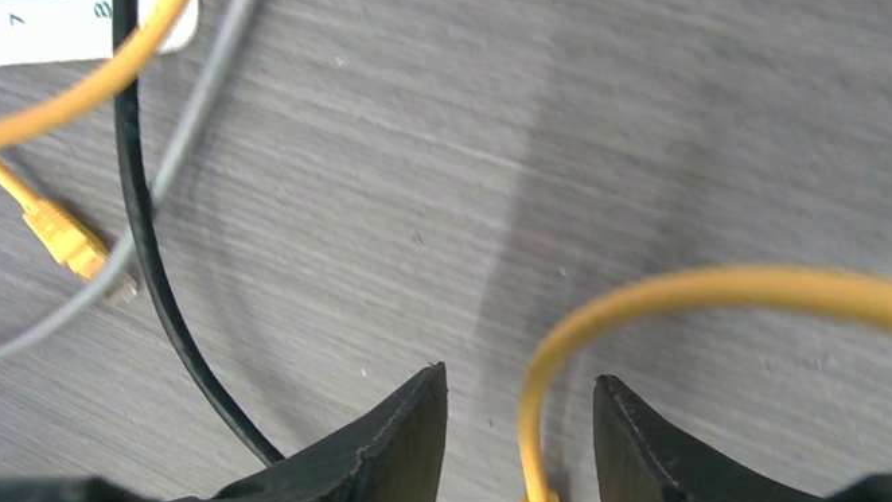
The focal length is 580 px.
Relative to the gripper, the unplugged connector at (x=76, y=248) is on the left.
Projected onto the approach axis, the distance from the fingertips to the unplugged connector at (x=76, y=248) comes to 6.6 cm.
